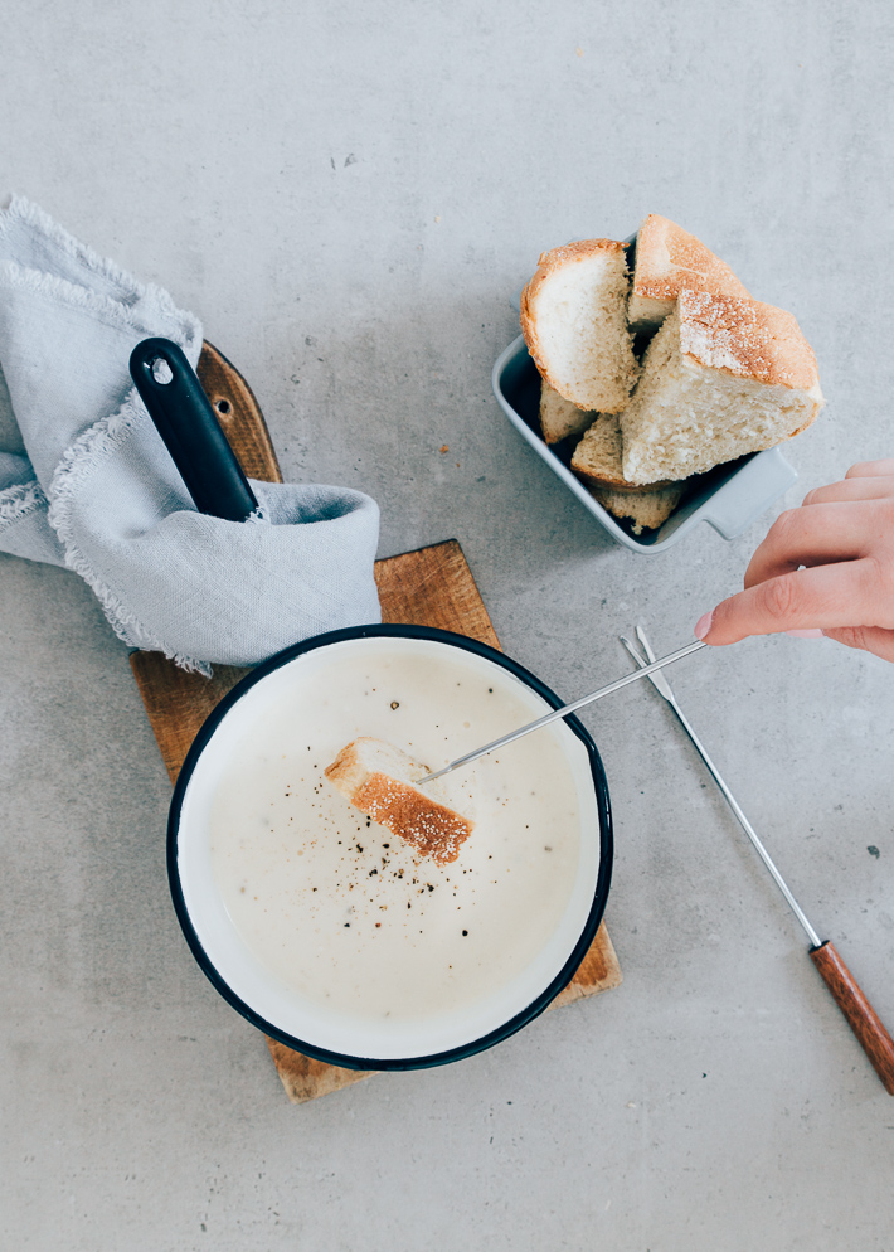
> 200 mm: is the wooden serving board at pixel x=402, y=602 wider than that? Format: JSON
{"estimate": false}
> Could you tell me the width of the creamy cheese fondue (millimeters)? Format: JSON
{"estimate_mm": 158}
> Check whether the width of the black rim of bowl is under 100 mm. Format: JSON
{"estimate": false}
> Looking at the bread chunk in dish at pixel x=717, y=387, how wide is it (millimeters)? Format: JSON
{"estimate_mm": 63}
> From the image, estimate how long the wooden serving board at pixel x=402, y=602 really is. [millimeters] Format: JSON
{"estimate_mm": 332}
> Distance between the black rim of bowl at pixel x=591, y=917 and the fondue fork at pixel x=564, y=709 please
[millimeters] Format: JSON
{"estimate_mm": 86}
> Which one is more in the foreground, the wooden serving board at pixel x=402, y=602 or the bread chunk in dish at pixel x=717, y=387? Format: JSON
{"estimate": "bread chunk in dish"}
